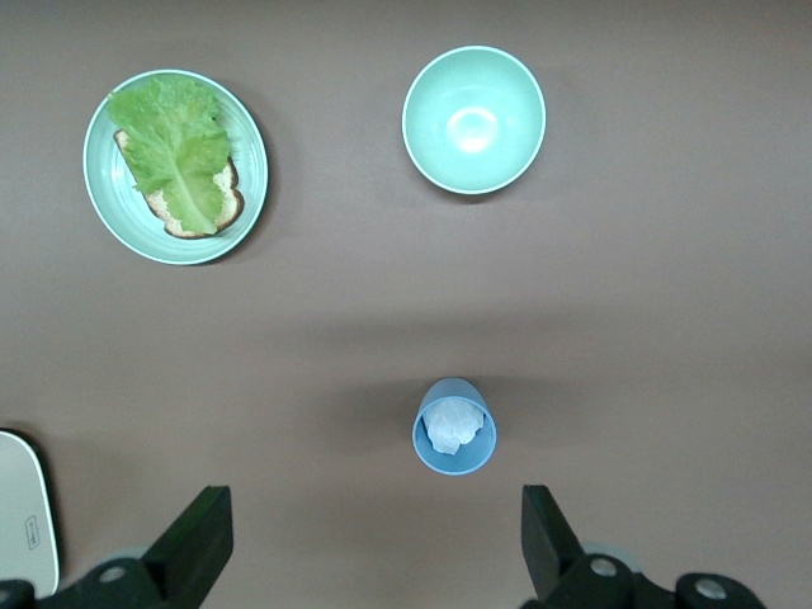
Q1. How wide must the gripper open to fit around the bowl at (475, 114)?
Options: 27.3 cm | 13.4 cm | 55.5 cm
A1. 13.4 cm

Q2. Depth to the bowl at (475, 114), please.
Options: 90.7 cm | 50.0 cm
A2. 50.0 cm

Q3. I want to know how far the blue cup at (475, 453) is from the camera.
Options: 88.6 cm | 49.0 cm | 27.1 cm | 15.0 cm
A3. 49.0 cm

